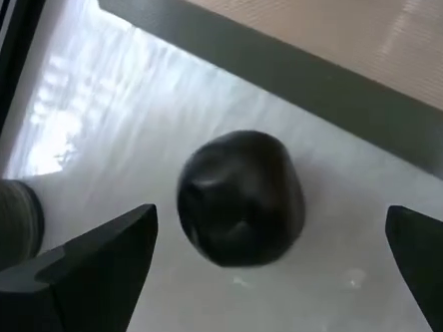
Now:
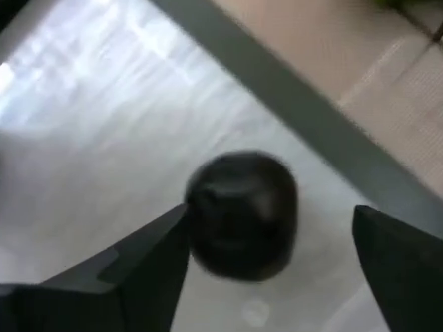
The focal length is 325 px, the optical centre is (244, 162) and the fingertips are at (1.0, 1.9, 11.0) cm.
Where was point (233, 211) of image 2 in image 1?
[219, 201]
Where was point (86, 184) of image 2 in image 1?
[114, 206]
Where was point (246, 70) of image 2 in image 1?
[221, 53]
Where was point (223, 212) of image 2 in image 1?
[209, 204]
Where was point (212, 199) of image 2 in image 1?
[194, 193]
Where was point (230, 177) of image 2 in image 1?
[212, 166]
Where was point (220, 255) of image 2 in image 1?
[220, 247]
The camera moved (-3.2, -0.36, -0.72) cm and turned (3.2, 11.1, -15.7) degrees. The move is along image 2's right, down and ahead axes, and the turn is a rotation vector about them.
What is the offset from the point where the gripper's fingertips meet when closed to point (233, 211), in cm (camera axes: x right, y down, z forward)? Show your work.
Same point in image 1: (219, 201)
Lens distortion: small
Corrected for the turn = (219, 201) rotated by (-3.2, -11.1, 15.7) degrees = (141, 204)
Disparity in x = 141 - 233 = -92 px
Pixels from centre = 141 - 244 = -103 px
Depth = (focal length · move right - pixels from centre · move ahead) / disparity = (325 · (-3.2) - (-103) · (-0.72)) / (-92) = (-1040 - 74.16) / (-92) = -1114.16 / (-92) = 12.1 cm
Right of the camera = (x - centre x) · depth / focal length = (233 - 244) · 12.1 / 325 = -0.4 cm
Down from the camera = (y - centre y) · depth / focal length = (211 - 162) · 12.1 / 325 = 1.8 cm
Offset = (right, down, depth) - fingertips = (-0.4, 1.8, 12.1) - (1.0, 1.9, 11.0) = (-1.4, -0.1, 1.1) cm
Between the fingers? maybe
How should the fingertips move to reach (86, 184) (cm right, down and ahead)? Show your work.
Same point in image 1: (114, 206)
Lens distortion: small
Corrected for the turn = (114, 206) rotated by (-3.2, -11.1, 15.7) degrees = (22, 180)
Disparity in x = 22 - 86 = -64 px
Pixels from centre = 22 - 244 = -222 px
Depth = (focal length · move right - pixels from centre · move ahead) / disparity = (325 · (-3.2) - (-222) · (-0.72)) / (-64) = (-1040 - 159.84) / (-64) = -1199.84 / (-64) = 18.7 cm
Right of the camera = (x - centre x) · depth / focal length = (86 - 244) · 18.7 / 325 = -9.1 cm
Down from the camera = (y - centre y) · depth / focal length = (184 - 162) · 18.7 / 325 = 1.3 cm
Offset = (right, down, depth) - fingertips = (-9.1, 1.3, 18.7) - (1.0, 1.9, 11.0) = (-10.1, -0.6, 7.7) cm
Between the fingers? no
